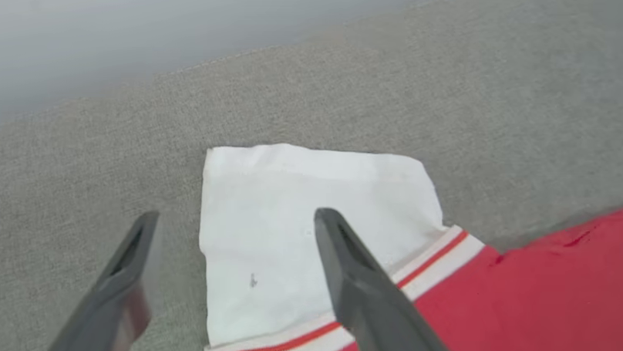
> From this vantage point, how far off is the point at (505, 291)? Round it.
0.23 meters
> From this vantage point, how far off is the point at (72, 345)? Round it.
0.06 meters
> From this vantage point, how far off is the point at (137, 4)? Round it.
0.29 meters
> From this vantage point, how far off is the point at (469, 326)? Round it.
0.22 meters
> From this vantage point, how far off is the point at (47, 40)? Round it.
0.28 meters
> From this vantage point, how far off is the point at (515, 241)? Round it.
0.25 meters
